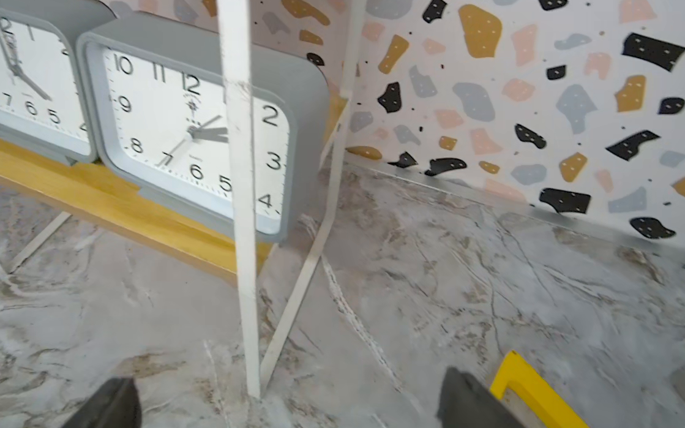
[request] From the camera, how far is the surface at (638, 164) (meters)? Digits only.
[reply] 0.517
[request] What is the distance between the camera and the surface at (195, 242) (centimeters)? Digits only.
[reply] 25.6
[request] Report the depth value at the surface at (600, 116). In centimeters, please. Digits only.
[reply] 49.1
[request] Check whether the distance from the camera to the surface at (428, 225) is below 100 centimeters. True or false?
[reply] true
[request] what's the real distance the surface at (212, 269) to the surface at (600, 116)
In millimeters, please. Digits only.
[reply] 458
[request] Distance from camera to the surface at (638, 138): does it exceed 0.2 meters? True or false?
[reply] true
